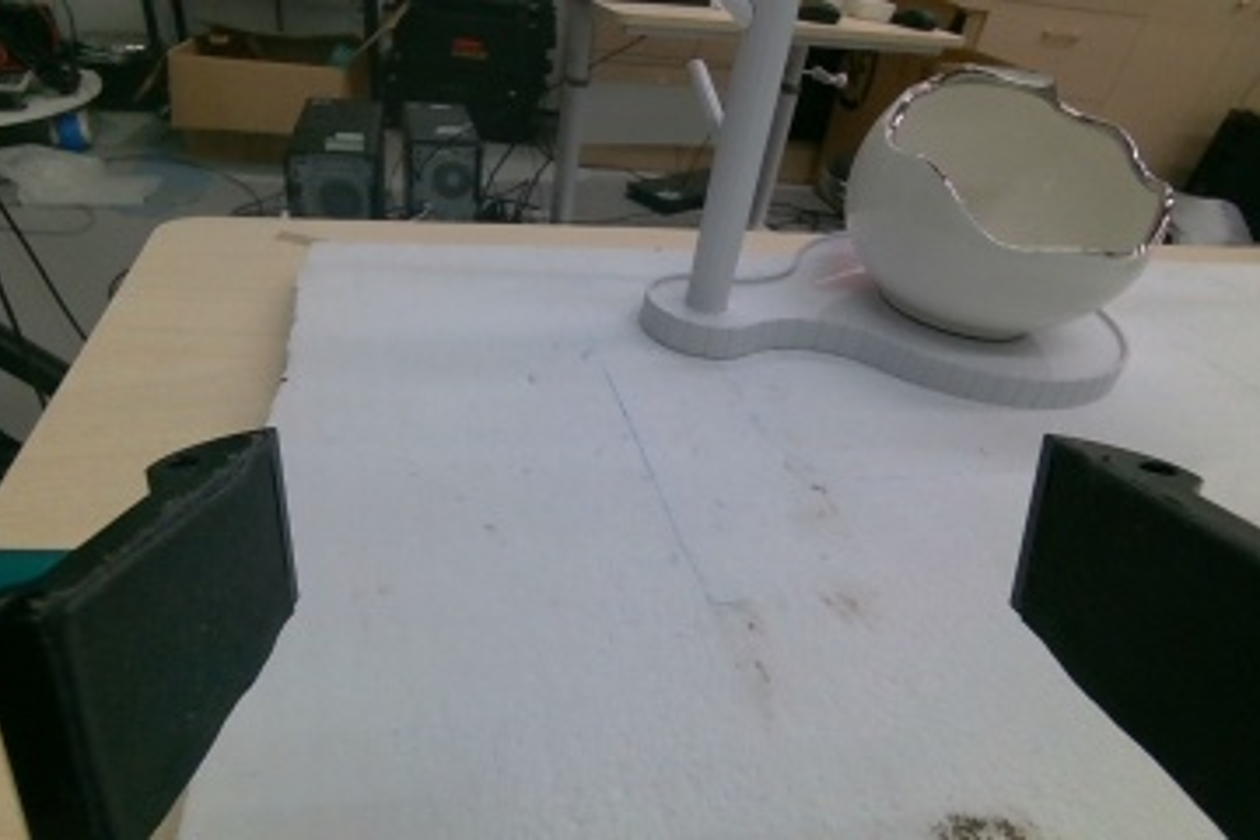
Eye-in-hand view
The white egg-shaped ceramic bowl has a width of 126 mm.
